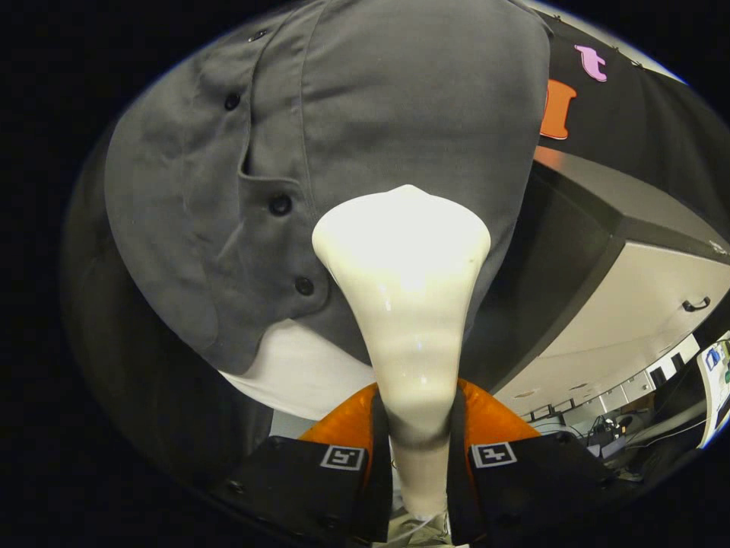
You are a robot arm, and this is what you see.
* **range to the steamer at (x=404, y=304) (metres):** 0.111
* **sensor-to-spot at (x=408, y=103) distance (metres):** 0.105
* **camera depth of the button at (x=280, y=204) (metres):** 0.150
